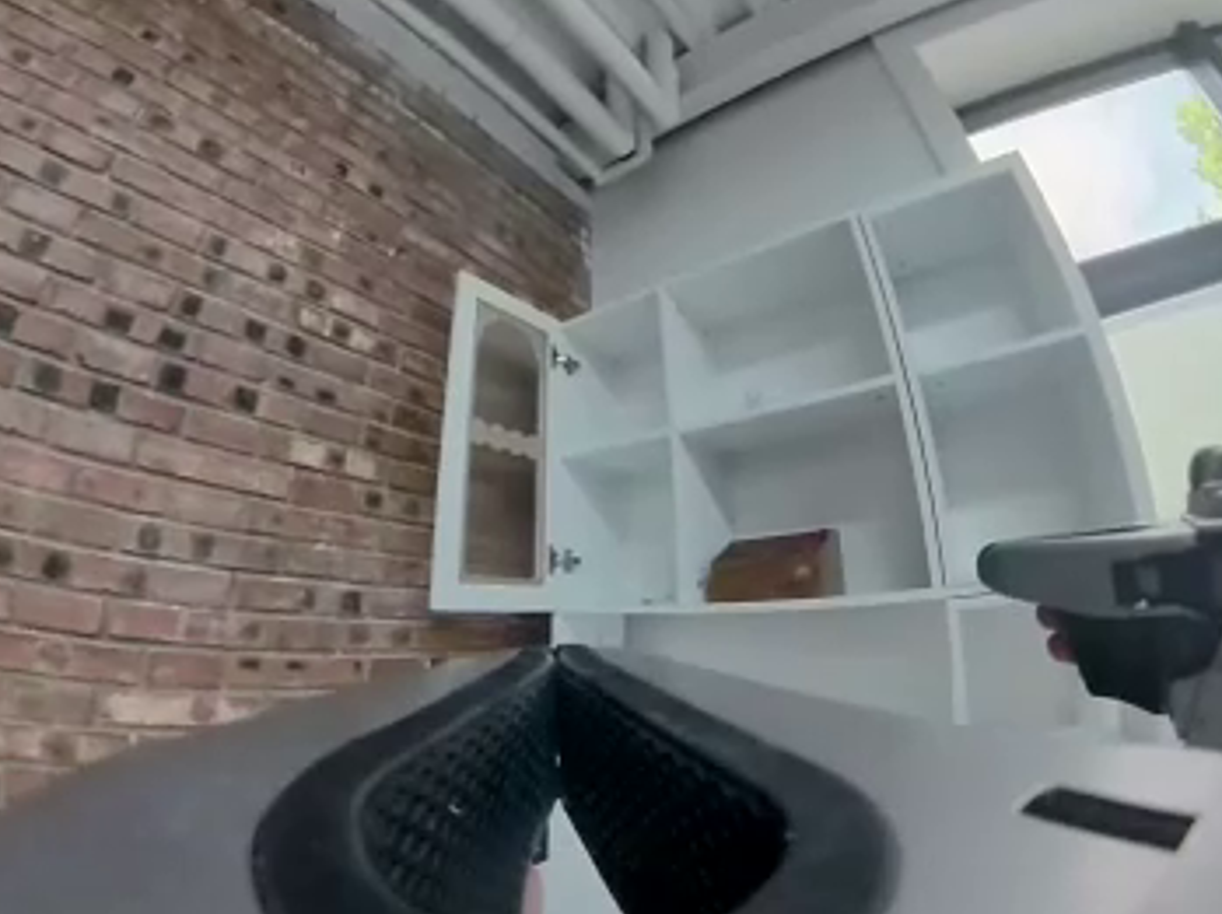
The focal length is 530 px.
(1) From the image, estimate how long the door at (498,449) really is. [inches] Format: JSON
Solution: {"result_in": 25}
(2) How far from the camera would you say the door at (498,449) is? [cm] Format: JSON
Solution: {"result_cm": 100}
